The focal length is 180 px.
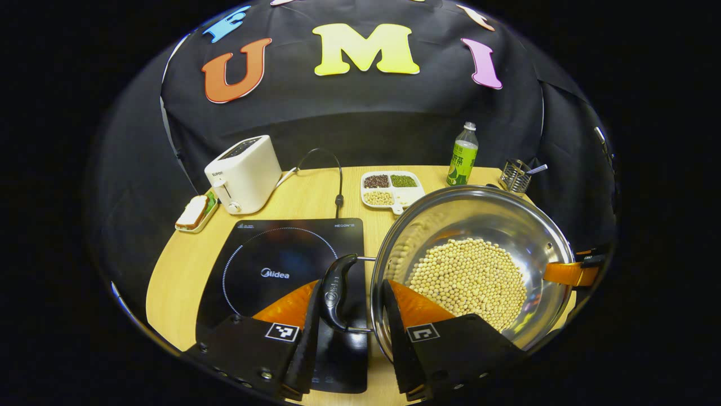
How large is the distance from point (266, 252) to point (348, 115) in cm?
51.1

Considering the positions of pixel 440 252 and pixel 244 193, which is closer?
pixel 440 252

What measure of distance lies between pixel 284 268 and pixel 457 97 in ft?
2.490

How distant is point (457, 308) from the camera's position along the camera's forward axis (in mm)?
153

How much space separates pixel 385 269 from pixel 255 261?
22.9 cm

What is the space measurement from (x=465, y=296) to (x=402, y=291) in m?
0.120

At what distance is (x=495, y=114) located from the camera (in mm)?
495

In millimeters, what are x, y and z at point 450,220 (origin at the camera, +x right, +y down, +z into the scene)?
(122, 23, 219)

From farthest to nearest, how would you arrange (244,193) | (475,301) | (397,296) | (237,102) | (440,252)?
(237,102) → (244,193) → (440,252) → (475,301) → (397,296)

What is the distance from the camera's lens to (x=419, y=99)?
0.490 meters

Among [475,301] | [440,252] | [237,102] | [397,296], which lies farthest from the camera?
[237,102]

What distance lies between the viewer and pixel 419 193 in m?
0.426

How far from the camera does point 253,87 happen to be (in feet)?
1.321

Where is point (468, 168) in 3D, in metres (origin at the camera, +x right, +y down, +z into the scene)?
(0.273, -0.106, 0.382)

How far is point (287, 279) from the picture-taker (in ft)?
0.749

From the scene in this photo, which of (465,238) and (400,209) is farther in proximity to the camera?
(400,209)

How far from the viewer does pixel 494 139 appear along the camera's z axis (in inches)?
20.04

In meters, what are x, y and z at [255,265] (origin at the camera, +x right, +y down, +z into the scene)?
(-0.170, 0.110, 0.245)

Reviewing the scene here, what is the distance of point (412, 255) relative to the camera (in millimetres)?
202

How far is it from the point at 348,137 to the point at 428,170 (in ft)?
0.960

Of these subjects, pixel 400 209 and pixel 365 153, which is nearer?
pixel 400 209

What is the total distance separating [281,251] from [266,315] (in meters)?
0.208

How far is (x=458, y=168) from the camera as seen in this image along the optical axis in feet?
1.293
